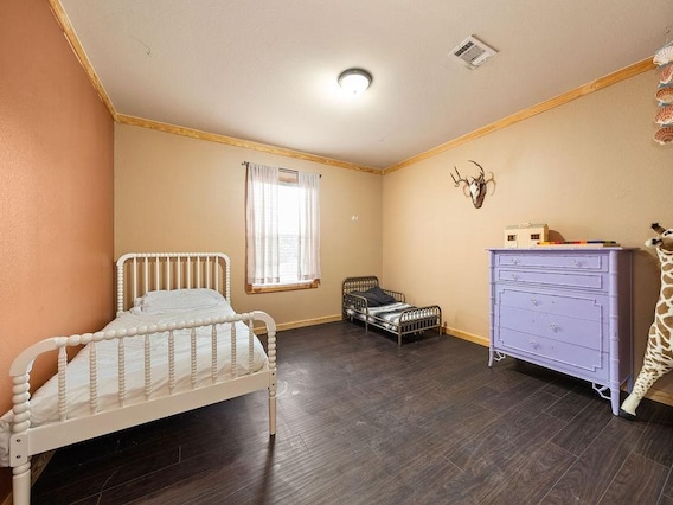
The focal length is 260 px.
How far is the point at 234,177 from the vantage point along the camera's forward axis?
3480mm

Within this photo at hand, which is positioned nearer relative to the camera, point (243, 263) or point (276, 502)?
point (276, 502)

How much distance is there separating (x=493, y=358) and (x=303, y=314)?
250 centimetres

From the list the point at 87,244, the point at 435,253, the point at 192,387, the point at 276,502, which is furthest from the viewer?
the point at 435,253

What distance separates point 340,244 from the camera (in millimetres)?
4276

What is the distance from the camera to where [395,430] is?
1.65 m

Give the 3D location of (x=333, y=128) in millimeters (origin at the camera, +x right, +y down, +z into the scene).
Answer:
(-15, -1457, 3120)

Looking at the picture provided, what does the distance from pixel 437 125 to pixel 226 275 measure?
9.98 ft

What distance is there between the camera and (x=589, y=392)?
1.96 m

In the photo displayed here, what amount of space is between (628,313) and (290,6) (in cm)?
315

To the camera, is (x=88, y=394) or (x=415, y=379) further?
(x=415, y=379)

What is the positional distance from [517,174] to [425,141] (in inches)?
47.6

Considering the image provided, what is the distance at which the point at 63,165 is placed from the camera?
1.78 m

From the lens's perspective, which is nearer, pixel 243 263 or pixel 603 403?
pixel 603 403

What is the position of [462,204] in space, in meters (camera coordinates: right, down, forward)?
(1.63, -0.61, 3.28)

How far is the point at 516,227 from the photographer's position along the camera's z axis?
249 centimetres

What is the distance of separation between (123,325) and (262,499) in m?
1.77

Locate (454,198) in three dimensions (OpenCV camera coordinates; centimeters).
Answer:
(157, -71, 340)

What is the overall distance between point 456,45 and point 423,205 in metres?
2.24

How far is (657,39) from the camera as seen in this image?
1.68 meters

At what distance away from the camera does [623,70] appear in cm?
196

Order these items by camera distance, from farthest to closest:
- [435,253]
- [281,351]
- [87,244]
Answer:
[435,253], [281,351], [87,244]

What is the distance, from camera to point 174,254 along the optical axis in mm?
3086
